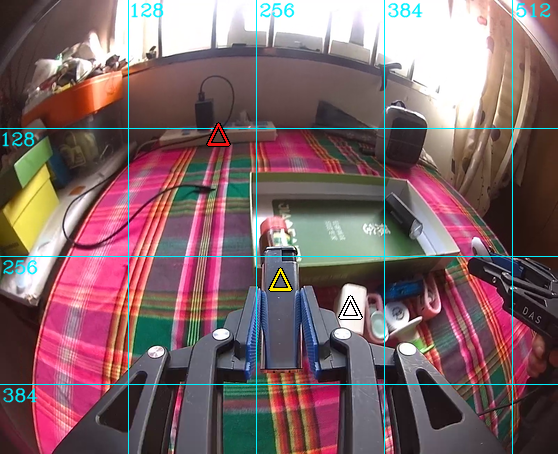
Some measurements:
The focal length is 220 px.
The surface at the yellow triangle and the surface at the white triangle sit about 6 centimetres from each other.
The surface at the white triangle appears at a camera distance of 14 centimetres.
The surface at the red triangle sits 40 centimetres from the camera.
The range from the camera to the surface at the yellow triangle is 12 centimetres.
